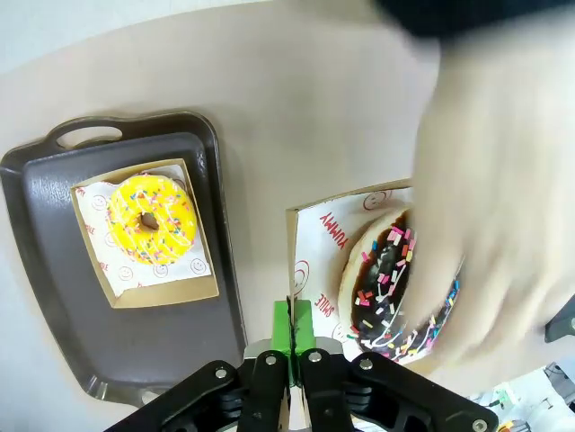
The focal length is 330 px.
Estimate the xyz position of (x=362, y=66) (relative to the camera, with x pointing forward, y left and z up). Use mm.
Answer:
(293, -75, 153)

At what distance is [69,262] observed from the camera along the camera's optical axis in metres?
0.345

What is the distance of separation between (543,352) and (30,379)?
3.223ft

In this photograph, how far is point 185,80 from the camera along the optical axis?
0.291m

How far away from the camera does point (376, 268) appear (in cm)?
15.0

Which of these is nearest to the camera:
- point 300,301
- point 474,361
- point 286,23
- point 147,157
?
point 300,301

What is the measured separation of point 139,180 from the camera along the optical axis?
11.12 inches

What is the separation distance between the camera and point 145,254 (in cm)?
30.0

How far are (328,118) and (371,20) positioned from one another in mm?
114

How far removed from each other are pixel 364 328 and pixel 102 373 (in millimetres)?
446

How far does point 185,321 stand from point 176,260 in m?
0.087

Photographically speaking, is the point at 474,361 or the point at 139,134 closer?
the point at 139,134

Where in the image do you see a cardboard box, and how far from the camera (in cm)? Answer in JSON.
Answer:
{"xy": [316, 241], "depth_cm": 14.3}

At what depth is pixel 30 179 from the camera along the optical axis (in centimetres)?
31.0

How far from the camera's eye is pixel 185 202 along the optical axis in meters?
0.290

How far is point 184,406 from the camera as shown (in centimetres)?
7.9

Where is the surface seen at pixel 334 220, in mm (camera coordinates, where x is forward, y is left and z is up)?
(143, -21, 0)

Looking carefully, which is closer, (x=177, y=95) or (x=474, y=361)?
(x=177, y=95)
